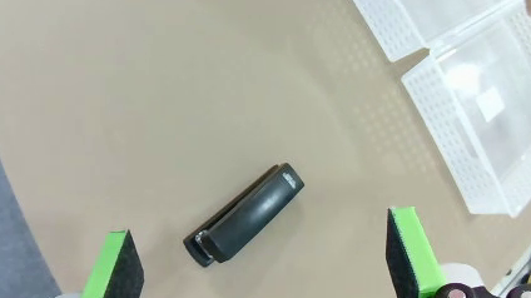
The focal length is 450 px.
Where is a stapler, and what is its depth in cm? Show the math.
Pixel: (247, 214)
Edges: (194, 259), (297, 175)
Span in pixels = √((297 - 194)² + (259 - 175)²) = 133 px
Real span ≈ 12.1 cm
Depth = focal length · real span / span in pixels = 450 · 12.1 / 133 = 40.9 cm
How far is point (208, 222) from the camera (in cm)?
39.8
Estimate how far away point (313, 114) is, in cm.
47.8
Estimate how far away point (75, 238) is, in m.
0.380
